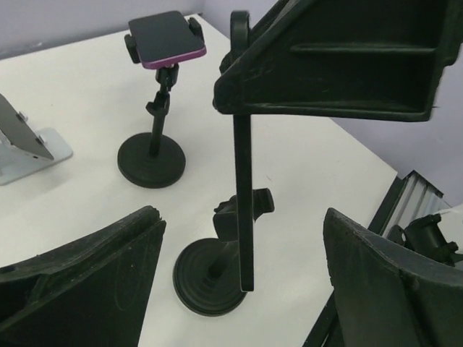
- is the phone stand at pixel (151, 159) on the gripper's right side
[1] No
[2] Yes
- 1
- is the gripper right of the purple phone at pixel (168, 45)
[1] Yes
[2] No
- 1
- From the tips of the fingers, how far forward along the approach axis is the phone stand at pixel (151, 159)?
[1] 15.0 centimetres
[2] 4.7 centimetres
[3] 26.8 centimetres
[4] 8.4 centimetres
- 3
